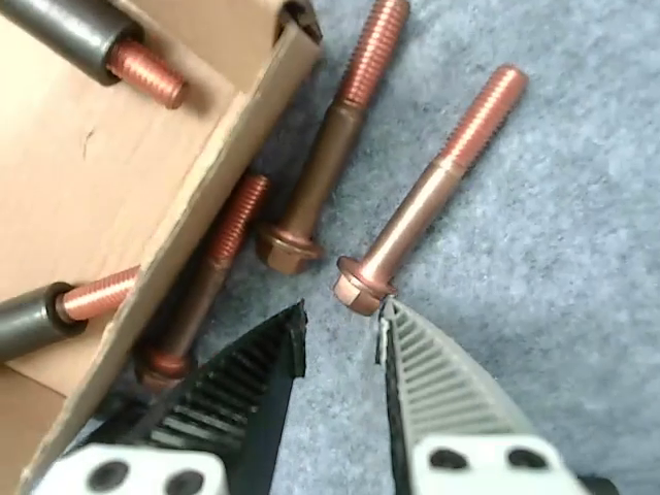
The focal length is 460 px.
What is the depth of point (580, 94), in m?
0.122
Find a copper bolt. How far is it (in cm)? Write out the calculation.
Position in the image: (433, 186)
Endpoints: (342, 303), (527, 80)
Apparent size = √((527 − 342)² + (303 − 80)²) = 290 px
Actual size ≈ 7.6 cm
Distance = focal length × actual size ÷ apparent size = 460 × 7.6 ÷ 290 = 12.1 cm
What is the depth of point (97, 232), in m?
0.141
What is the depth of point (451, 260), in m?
0.139
